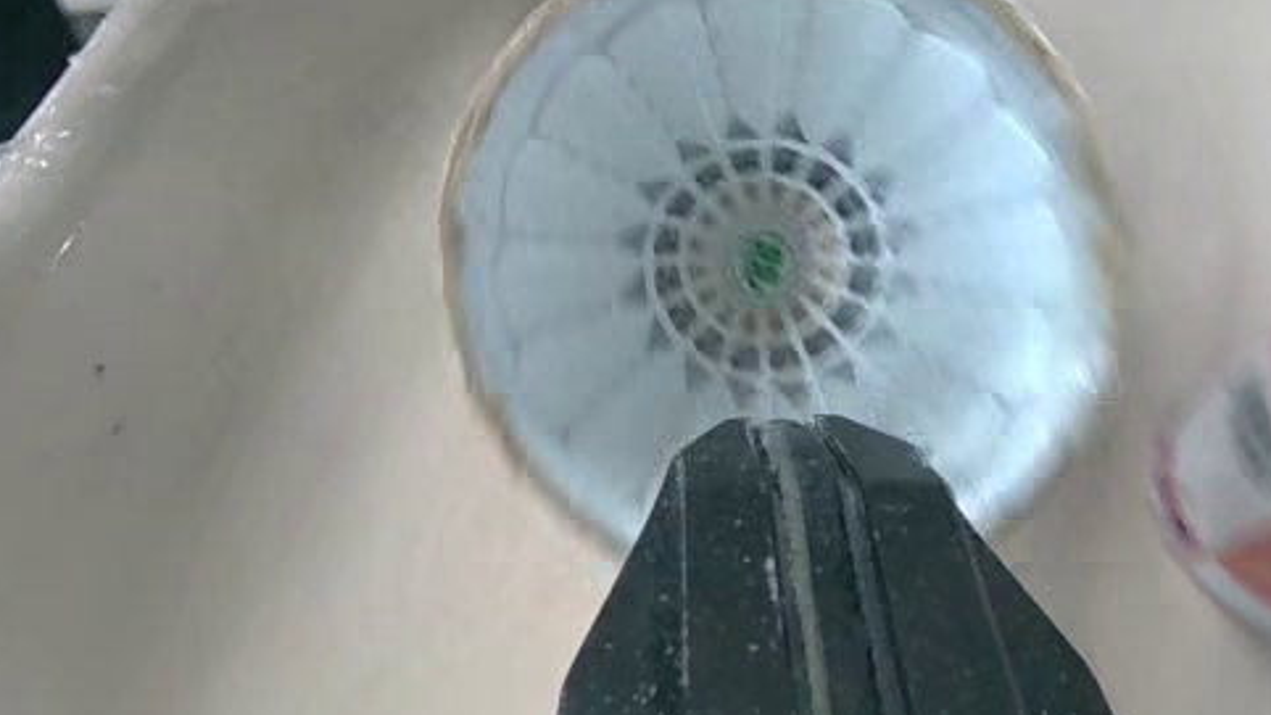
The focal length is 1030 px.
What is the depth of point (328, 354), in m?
0.23
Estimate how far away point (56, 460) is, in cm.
21.2
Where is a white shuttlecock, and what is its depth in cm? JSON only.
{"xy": [776, 167], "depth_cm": 13.7}
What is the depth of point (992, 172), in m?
0.13
